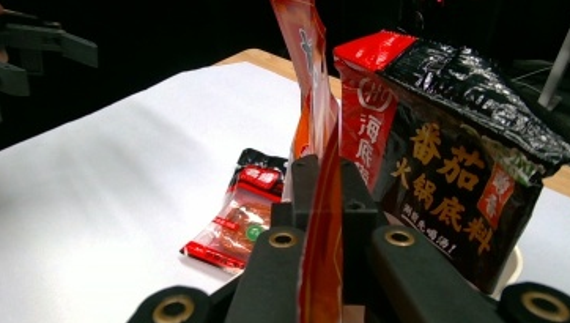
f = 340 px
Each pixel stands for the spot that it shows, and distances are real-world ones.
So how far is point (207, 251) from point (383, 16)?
153.7 cm
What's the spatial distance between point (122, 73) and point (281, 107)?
103.4 cm
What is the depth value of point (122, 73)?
132.0 cm
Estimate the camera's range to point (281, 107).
53.3 cm
